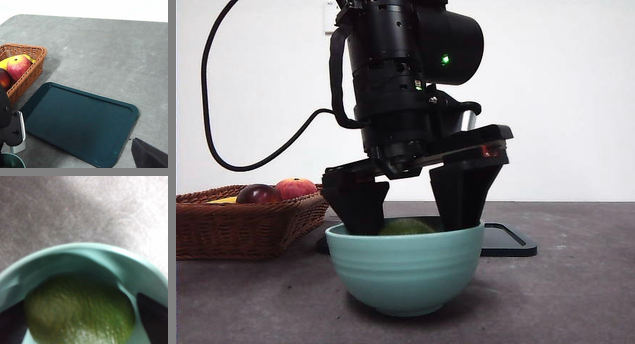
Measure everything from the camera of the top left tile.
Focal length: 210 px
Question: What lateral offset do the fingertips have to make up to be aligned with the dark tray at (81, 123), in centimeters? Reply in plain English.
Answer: The arm's lateral step to align the jaws with the dark tray at (81, 123) is 5.8 cm right.

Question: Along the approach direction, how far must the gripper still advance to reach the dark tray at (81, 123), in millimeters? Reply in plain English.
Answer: The along-axis distance from the fingertips to the dark tray at (81, 123) works out to 304 mm.

